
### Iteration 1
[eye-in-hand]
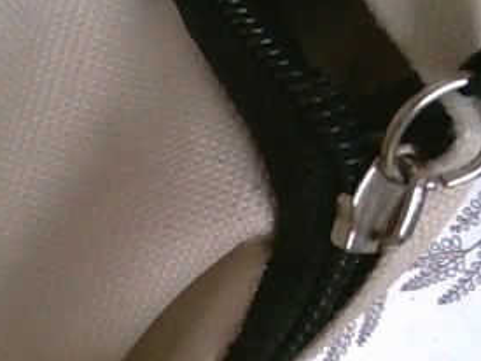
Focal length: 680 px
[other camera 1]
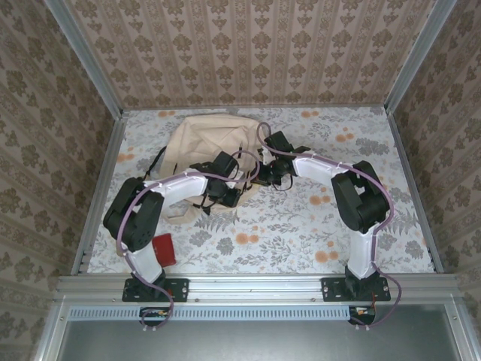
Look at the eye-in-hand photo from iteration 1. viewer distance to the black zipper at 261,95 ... 4 in

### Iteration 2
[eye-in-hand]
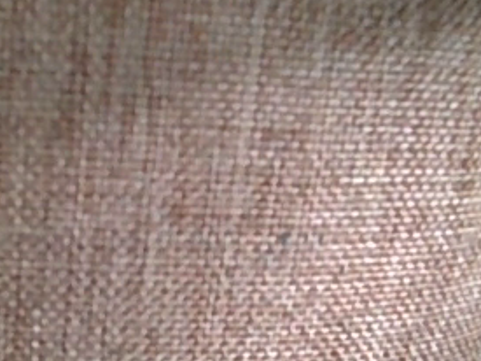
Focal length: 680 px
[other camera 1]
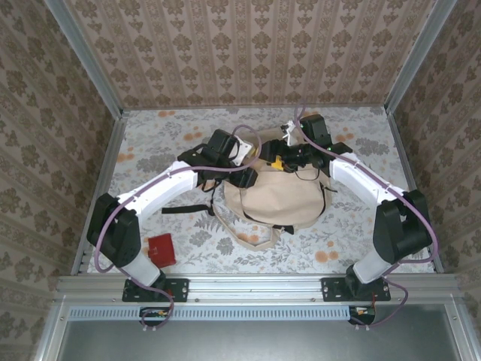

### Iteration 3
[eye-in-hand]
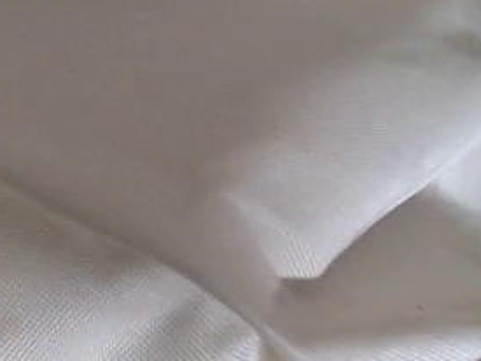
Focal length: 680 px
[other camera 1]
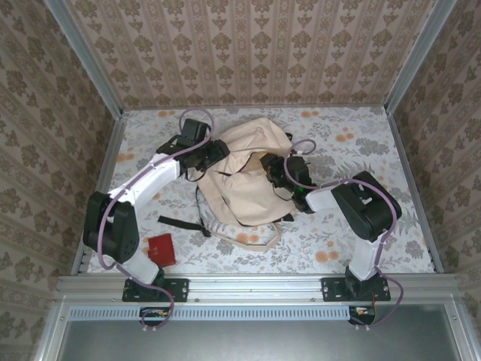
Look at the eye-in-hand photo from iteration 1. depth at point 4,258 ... 4 in
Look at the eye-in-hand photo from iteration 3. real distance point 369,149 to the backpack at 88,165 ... 3 in
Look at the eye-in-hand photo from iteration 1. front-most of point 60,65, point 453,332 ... Point 60,65
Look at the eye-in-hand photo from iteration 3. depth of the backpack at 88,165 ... 6 in
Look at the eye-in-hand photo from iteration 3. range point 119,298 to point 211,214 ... 1 in
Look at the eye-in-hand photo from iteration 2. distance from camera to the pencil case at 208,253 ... 2 in
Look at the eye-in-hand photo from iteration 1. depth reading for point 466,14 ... 4 in
